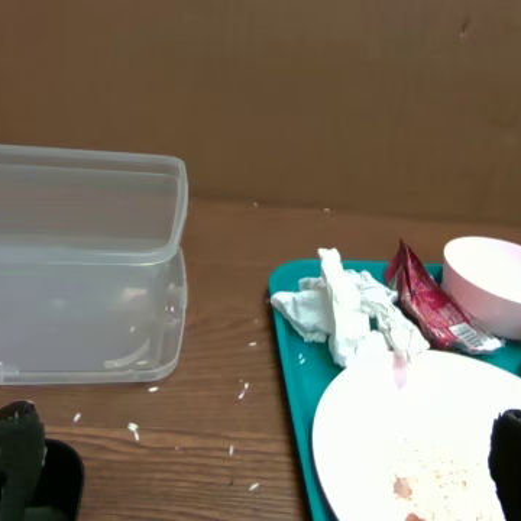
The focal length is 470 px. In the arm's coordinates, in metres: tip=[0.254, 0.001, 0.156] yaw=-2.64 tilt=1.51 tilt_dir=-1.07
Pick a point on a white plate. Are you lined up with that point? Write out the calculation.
White plate: pixel (459, 392)
Spot straight below the gripper: below the image
Gap right in the image ≈ 0.149 m
Gap up in the image ≈ 0.170 m
Image right, in the arm's axes = (cos(yaw), sin(yaw)) = (cos(-2.64), sin(-2.64)) = (-0.877, -0.481)
Image up, in the arm's axes = (-sin(yaw), cos(yaw)) = (0.481, -0.877)
Move = gap right · image right + gap up · image up = 0.149 · (-0.877, -0.481) + 0.170 · (0.481, -0.877) = (-0.049, -0.221) m
Goal = tip + move = (0.254, 0.001) + (-0.049, -0.221) = (0.205, -0.220) m
Length of the move = √((-0.049)² + (-0.221)²) = 0.226 m
Lined up (within 0.02 m)? 0.226 ≥ 0.02, so no
